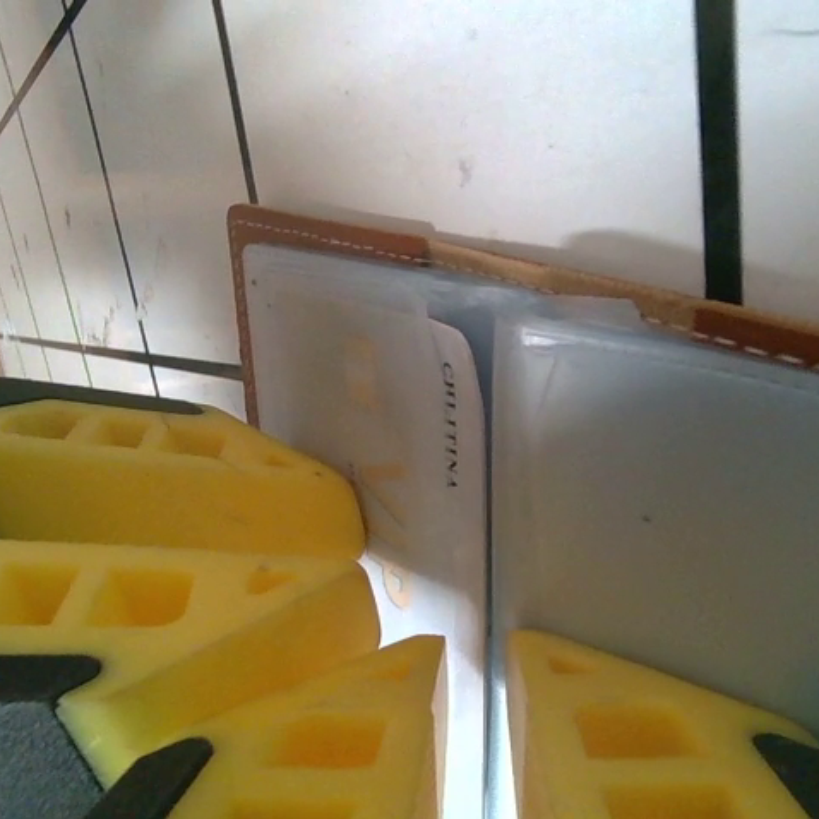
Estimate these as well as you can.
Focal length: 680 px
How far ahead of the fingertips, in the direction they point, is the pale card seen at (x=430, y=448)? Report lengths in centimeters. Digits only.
1.5

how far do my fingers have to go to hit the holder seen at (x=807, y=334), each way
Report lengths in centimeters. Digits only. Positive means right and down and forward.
(2.8, -5.3, -1.2)

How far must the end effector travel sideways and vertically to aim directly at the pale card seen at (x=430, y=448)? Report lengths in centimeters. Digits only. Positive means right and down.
(-0.7, -2.6)

